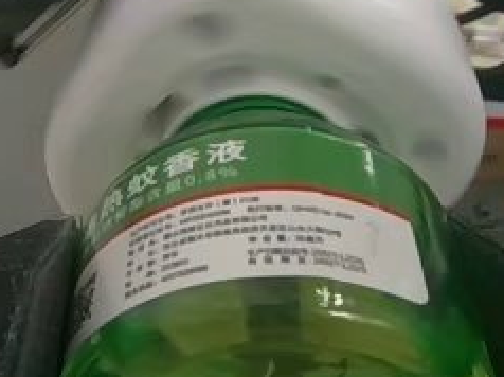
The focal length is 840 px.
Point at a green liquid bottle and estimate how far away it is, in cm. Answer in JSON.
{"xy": [272, 350], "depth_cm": 6.7}
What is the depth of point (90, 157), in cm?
9.8
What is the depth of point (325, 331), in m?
0.066
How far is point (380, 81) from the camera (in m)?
0.098
